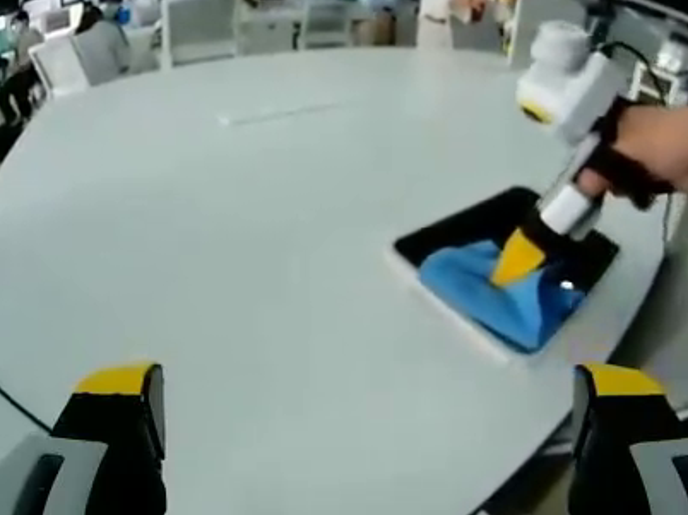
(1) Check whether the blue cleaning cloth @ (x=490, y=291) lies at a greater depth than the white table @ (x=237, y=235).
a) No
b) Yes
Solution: a)
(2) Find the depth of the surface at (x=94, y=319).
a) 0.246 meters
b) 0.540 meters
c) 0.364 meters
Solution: a)
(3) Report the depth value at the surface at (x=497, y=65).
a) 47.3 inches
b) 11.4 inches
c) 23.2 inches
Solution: a)
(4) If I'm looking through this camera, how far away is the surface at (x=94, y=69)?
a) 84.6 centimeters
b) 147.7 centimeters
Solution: b)
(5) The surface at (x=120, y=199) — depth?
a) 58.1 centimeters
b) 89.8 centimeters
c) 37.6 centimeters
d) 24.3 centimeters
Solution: c)
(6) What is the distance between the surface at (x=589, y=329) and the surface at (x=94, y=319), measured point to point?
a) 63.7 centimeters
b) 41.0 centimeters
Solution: b)
